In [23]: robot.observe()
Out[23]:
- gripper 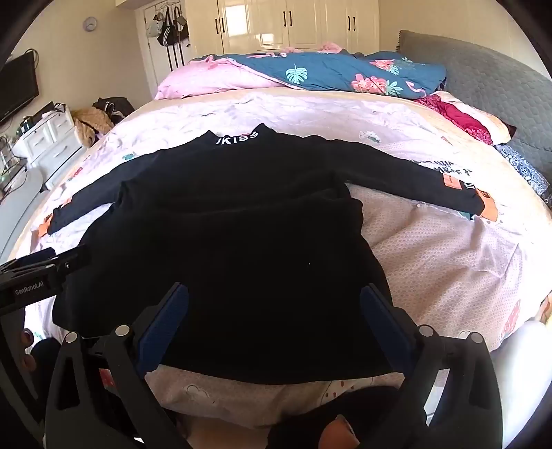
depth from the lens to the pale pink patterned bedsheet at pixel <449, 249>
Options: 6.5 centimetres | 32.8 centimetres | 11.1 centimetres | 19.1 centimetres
19.1 centimetres
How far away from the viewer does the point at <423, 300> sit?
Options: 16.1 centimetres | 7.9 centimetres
16.1 centimetres
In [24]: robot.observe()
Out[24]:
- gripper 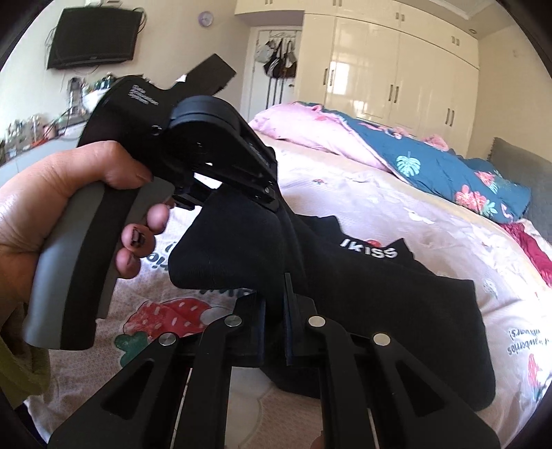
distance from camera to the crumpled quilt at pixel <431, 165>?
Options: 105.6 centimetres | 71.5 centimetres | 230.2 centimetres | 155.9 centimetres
71.5 centimetres
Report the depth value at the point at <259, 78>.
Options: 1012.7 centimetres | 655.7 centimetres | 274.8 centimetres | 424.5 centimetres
274.8 centimetres
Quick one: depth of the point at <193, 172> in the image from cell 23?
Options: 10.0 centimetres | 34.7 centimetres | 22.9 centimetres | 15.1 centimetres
34.7 centimetres
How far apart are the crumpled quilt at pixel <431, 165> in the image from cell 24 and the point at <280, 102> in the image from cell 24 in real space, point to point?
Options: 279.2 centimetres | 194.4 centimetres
279.2 centimetres
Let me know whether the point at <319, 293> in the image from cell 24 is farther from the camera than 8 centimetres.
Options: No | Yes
Yes
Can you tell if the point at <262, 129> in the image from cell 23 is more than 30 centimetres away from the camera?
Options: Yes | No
Yes
